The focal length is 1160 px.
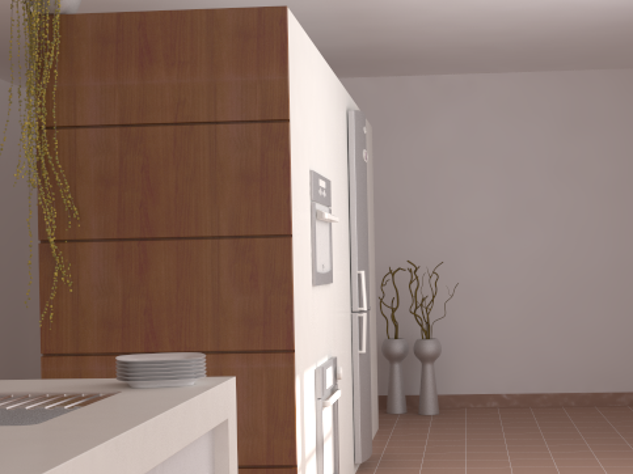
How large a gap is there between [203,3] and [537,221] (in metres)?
3.43

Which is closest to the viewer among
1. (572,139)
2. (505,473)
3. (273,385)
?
(273,385)

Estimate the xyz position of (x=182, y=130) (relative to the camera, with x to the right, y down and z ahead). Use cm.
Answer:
(-46, -37, 410)

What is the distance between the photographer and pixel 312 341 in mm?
4517

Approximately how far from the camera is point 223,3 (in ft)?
20.5

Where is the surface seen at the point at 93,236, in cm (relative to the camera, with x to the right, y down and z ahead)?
(-78, 0, 413)

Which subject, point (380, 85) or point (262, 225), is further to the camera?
point (380, 85)

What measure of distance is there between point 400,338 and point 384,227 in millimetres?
858

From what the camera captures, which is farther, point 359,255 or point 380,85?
point 380,85

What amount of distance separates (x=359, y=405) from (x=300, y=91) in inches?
86.2

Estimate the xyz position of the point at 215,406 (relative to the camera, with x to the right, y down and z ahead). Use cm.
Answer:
(-25, 42, 292)

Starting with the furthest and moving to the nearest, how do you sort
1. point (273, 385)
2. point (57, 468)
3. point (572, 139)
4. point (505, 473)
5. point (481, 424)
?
point (572, 139) → point (481, 424) → point (505, 473) → point (273, 385) → point (57, 468)

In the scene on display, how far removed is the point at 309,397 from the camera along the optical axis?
14.4 feet

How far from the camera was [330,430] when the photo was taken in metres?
4.95

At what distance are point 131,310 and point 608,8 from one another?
3.62m

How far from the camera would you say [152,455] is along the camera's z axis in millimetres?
2335

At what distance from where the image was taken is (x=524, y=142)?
860 centimetres

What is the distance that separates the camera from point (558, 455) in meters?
6.41

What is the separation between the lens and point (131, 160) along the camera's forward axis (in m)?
4.12

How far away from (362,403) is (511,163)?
3.17 meters

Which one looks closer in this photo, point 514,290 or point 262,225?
point 262,225

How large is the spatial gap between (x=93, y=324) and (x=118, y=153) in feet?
1.98

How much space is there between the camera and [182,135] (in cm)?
410
